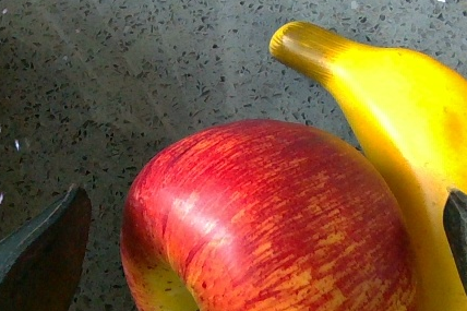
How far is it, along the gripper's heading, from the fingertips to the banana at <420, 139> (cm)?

That'd be 2.9 centimetres.

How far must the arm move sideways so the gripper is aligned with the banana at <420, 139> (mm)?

From here, 49 millimetres right.

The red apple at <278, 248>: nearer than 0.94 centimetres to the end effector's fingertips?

No.

